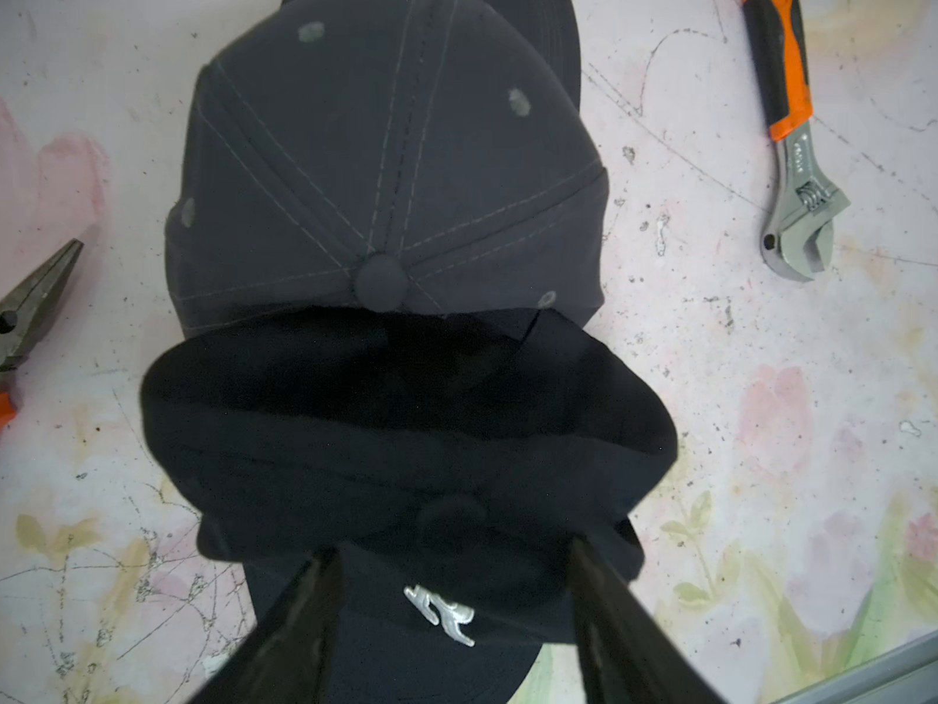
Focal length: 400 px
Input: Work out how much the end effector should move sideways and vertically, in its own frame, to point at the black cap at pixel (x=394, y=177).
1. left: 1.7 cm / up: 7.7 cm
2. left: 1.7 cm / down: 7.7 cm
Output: 1
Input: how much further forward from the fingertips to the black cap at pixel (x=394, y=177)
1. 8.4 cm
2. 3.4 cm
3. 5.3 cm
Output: 3
